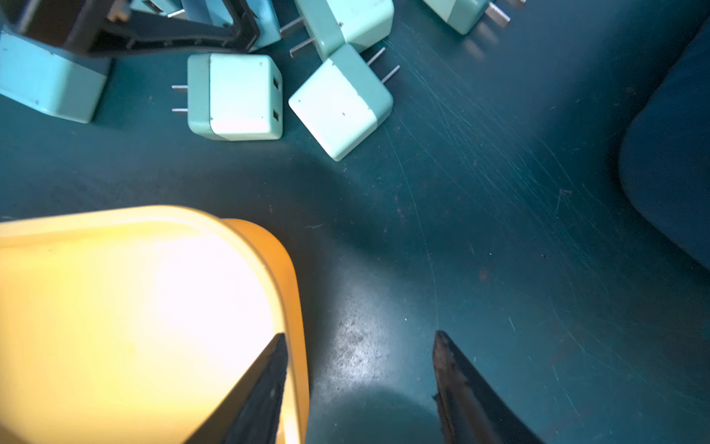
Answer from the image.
sensor-to-spot at pixel (403, 303) distance: 16.4 centimeters.
depth to the spot at pixel (83, 143): 16.2 centimeters.
depth reading for the spot at pixel (543, 62): 15.4 centimeters.
the spot at pixel (377, 73) observed depth: 15.7 centimeters.
